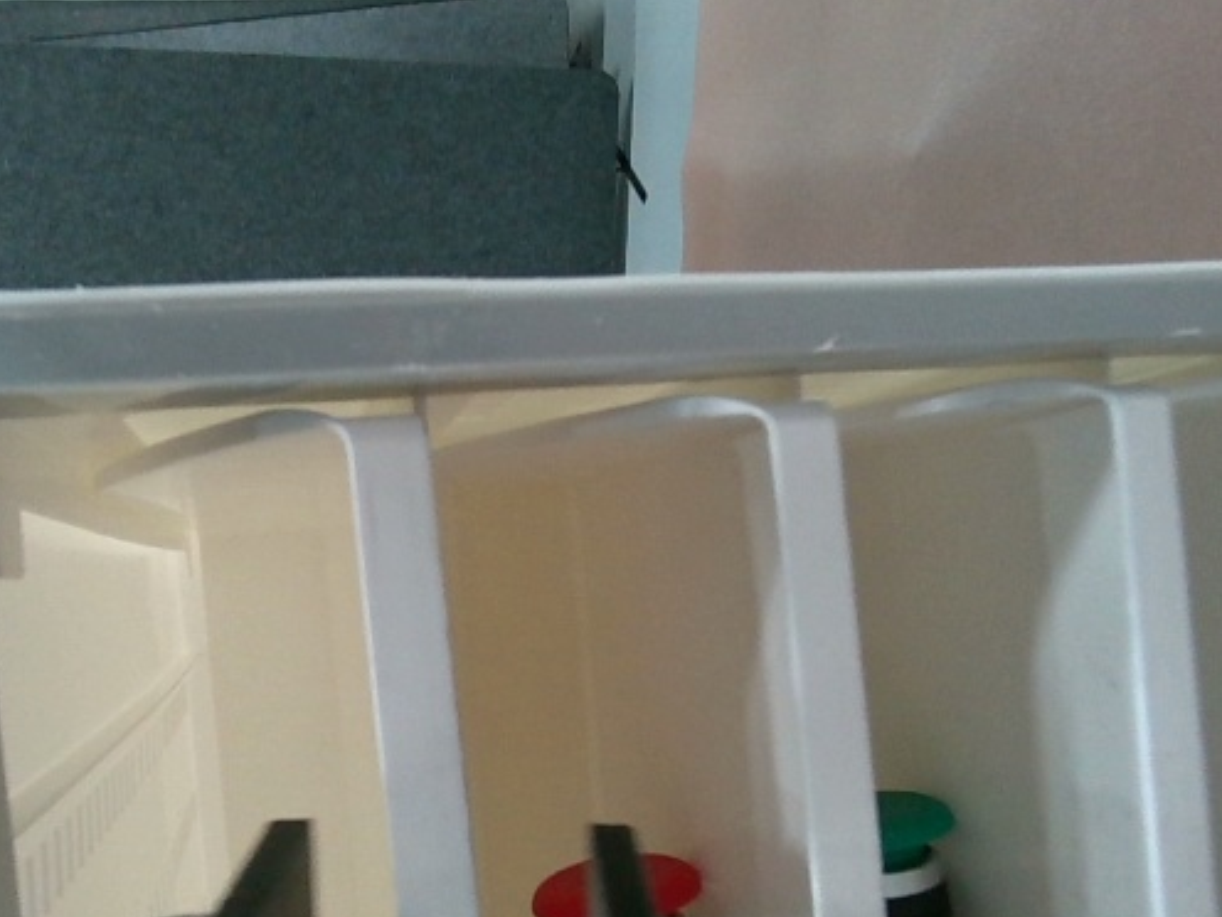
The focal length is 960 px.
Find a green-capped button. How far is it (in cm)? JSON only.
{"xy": [917, 819], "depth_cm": 22.3}
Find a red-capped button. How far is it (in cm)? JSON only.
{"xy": [560, 903], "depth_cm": 21.5}
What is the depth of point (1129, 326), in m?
0.160
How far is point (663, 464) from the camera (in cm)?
19.4
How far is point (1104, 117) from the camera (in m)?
0.274
